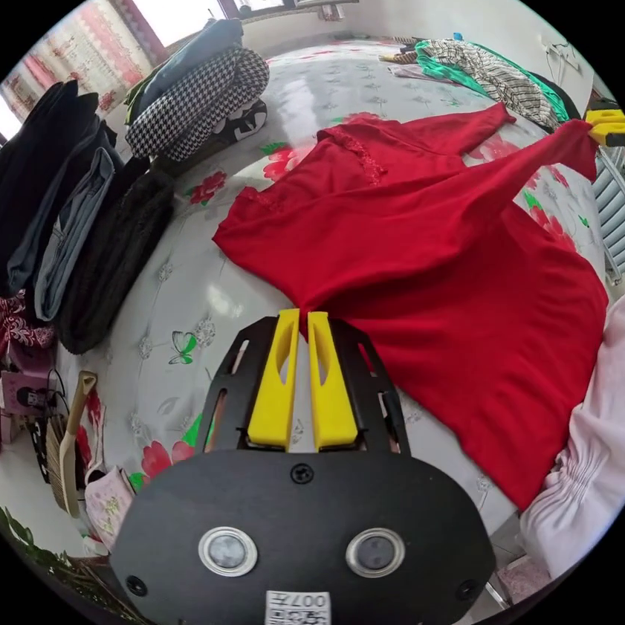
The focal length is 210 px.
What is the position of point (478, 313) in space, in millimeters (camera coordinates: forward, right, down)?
(184, 180, 2)

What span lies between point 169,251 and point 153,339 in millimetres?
144

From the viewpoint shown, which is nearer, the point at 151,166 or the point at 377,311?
the point at 377,311

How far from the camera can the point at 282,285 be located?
221mm

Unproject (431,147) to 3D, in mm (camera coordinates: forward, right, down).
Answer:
(241, 194, -264)

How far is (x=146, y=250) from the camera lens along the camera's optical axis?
0.926ft

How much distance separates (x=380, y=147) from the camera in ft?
0.844

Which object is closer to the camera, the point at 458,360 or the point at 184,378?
the point at 458,360

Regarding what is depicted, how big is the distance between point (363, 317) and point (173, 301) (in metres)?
0.251

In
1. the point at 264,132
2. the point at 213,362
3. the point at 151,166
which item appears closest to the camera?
the point at 213,362

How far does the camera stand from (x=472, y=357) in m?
0.174

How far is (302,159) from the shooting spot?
28.6 centimetres

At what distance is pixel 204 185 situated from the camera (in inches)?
12.51

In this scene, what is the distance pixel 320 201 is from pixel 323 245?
0.064 metres

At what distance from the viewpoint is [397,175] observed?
0.235 m

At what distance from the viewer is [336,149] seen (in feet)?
0.860

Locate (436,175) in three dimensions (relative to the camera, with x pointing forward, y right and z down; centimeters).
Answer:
(22.2, 17.3, -18.7)

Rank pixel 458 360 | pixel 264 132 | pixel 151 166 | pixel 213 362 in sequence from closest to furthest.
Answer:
pixel 458 360, pixel 213 362, pixel 151 166, pixel 264 132

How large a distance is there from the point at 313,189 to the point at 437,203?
0.158 meters

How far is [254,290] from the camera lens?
233 millimetres

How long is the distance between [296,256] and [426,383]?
190 mm

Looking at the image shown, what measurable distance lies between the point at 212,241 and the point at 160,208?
15.8cm

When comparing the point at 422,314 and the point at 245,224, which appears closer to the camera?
the point at 422,314
